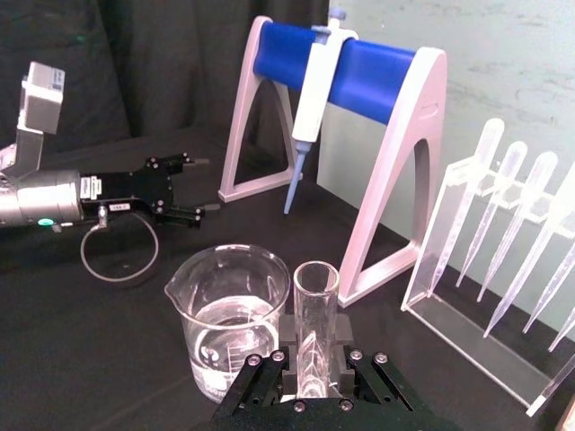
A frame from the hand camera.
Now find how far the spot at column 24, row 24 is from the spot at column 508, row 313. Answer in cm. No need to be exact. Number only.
85

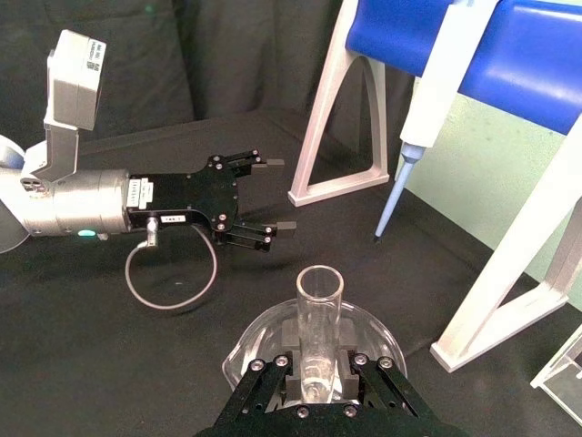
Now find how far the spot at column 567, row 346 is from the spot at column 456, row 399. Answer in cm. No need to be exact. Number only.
10

